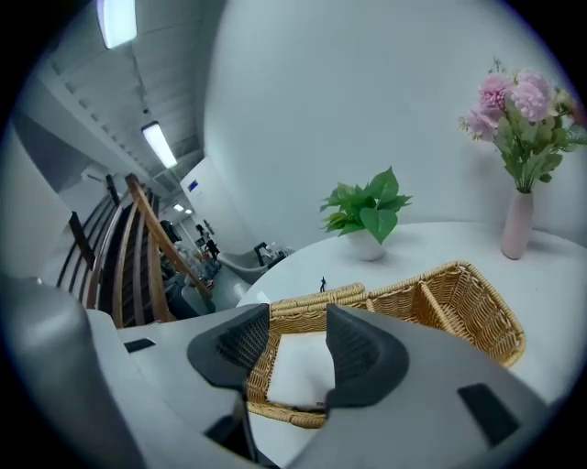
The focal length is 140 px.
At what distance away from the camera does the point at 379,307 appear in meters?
0.16

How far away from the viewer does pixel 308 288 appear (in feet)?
1.10

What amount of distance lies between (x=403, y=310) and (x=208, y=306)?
7.454 ft

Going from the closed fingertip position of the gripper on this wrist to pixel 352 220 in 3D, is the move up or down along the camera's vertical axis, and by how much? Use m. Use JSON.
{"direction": "up", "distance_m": 0.089}

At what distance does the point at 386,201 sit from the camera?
9.50 inches

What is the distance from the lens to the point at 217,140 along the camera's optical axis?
1.26 metres

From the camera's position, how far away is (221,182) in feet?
7.01

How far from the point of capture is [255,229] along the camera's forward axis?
2.04 m

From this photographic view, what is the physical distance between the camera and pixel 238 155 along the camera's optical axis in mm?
1085

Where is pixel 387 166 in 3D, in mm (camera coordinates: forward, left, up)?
(347, -271, 215)

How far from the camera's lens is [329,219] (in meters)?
0.32

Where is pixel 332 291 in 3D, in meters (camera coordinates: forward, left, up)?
(0.187, -0.050, -0.077)

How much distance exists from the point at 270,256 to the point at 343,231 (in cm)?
115.4

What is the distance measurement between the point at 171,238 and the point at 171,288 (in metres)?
2.04

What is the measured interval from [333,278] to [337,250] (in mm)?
113

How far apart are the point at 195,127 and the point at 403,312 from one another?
3217 mm

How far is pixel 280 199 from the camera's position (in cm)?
96.5

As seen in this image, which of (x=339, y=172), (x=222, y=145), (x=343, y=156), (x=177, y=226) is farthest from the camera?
(x=177, y=226)

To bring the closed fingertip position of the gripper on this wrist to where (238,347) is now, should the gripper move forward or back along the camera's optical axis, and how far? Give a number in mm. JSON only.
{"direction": "back", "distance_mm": 41}

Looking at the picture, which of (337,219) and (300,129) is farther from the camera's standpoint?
(300,129)

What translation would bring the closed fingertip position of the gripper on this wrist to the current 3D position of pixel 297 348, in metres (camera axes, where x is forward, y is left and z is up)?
(0.089, -0.008, -0.132)

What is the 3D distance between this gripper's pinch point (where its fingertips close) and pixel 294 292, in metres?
0.25

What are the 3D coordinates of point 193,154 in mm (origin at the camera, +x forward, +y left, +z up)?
(2127, 2052, 1651)

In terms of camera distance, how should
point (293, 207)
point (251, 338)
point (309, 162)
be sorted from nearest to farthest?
point (251, 338)
point (309, 162)
point (293, 207)

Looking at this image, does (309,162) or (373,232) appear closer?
(373,232)

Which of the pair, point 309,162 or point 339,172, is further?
point 309,162

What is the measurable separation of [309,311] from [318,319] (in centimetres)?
1.9
